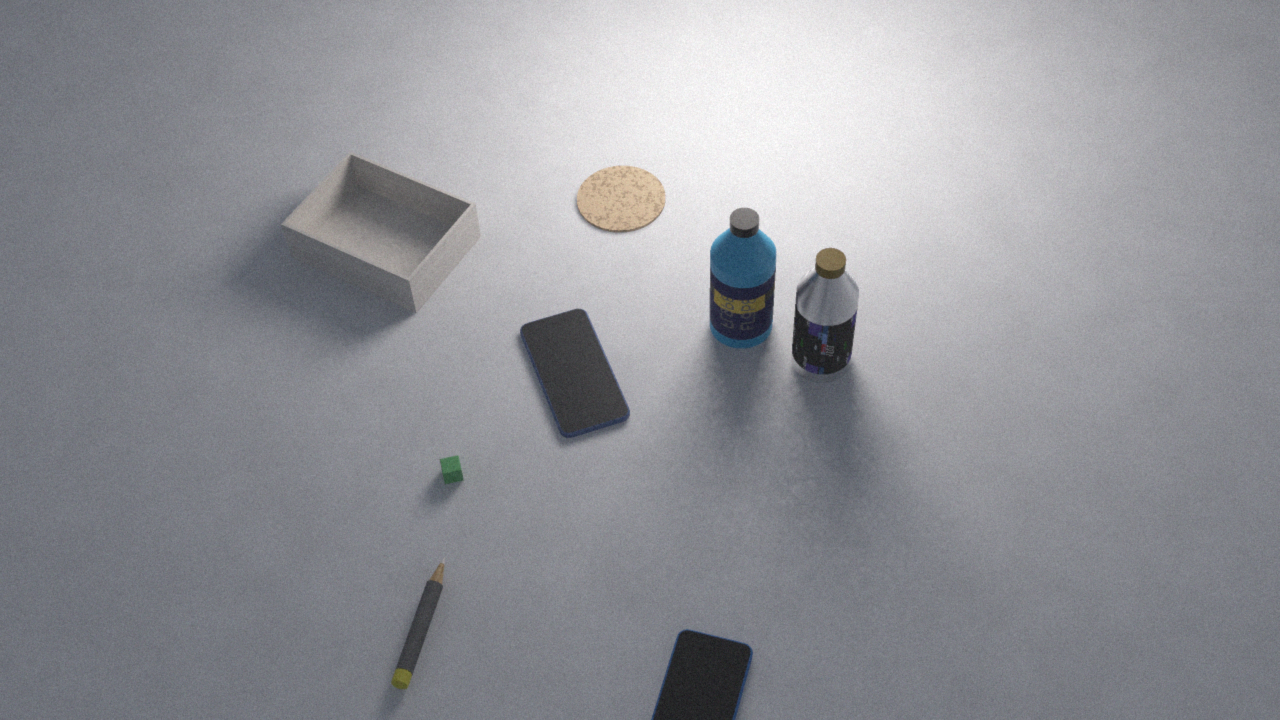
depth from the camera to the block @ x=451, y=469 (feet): 5
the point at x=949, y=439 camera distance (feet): 5
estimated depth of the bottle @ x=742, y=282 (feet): 5
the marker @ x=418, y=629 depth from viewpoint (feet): 5
